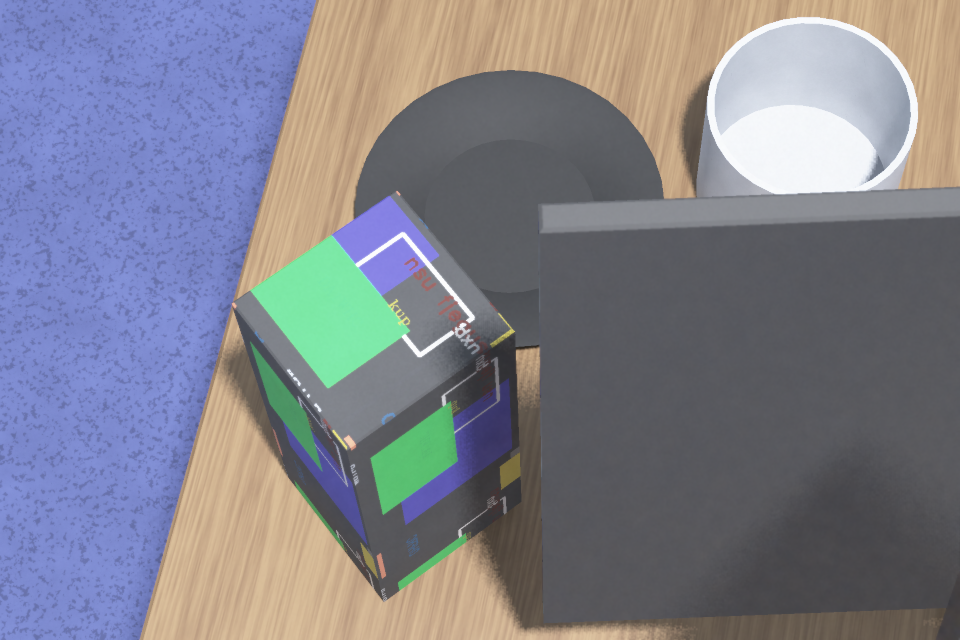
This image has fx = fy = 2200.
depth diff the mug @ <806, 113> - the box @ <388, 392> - 10 inches
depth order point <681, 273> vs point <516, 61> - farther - Point <516, 61>
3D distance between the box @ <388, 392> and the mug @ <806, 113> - 13 inches
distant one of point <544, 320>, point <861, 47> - Point <861, 47>
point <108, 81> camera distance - 73 inches
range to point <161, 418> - 68 inches
